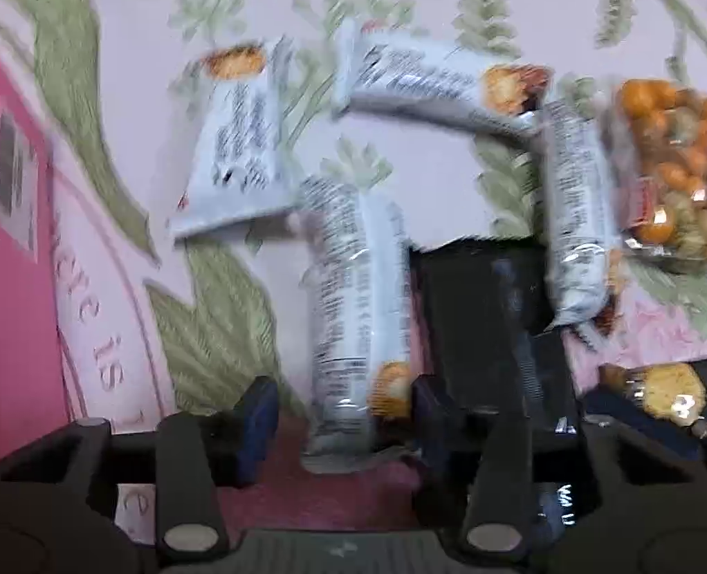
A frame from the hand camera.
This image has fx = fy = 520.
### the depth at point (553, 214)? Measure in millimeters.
183

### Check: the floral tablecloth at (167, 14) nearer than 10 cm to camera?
no

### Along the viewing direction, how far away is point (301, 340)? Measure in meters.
0.177

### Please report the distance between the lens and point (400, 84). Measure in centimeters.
19.7

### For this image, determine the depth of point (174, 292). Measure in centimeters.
17.8

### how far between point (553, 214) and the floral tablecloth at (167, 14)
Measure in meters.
0.208

